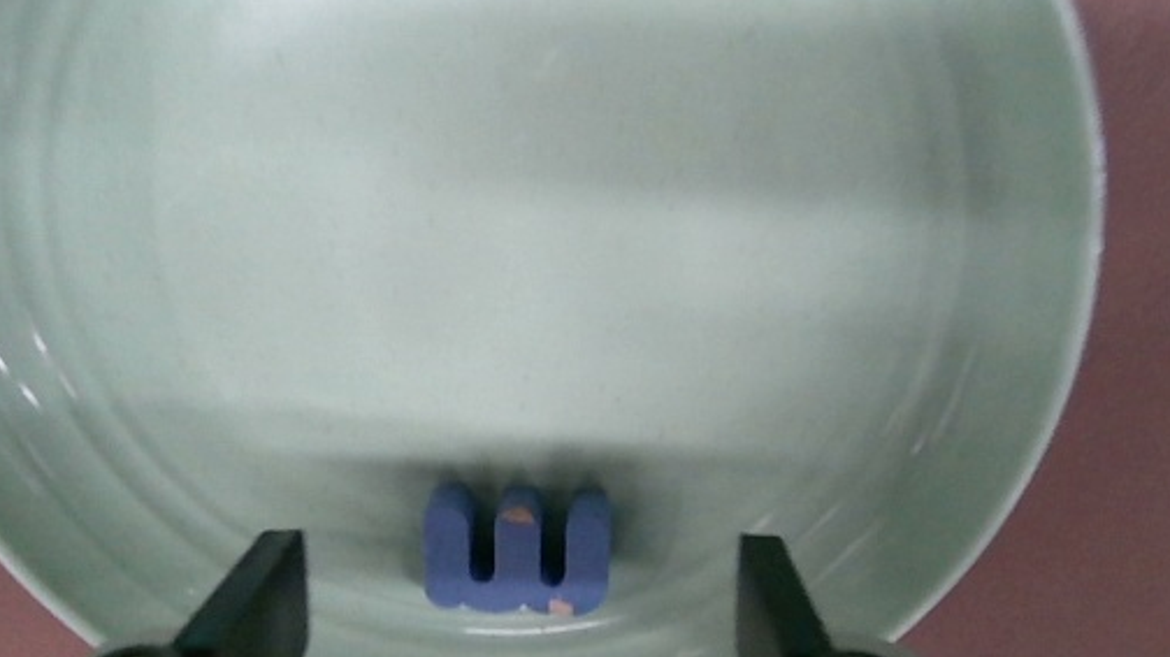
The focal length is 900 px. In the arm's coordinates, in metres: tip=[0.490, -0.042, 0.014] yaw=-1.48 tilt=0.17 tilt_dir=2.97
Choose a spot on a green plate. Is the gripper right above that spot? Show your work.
Green plate: pixel (479, 156)
Where the gripper would land: (524, 568)
Error right in the image ≈ -0.006 m
Error up in the image ≈ 0.079 m
Image right, in the arm's axes = (cos(yaw), sin(yaw)) = (cos(-1.48), sin(-1.48)) = (0.091, -0.996)
Image up, in the arm's axes = (-sin(yaw), cos(yaw)) = (0.996, 0.091)
Move = error right * image right + error up * image up = -0.006 * (0.091, -0.996) + 0.079 * (0.996, 0.091) = (0.078, 0.013) m
Goal = tip + move = (0.490, -0.042) + (0.078, 0.013) = (0.568, -0.029) m
Distance to move = sqrt(0.078^2 + 0.013^2) = 0.079 m
Lined up (within 0.02 m)? 0.079 >= 0.02, so no
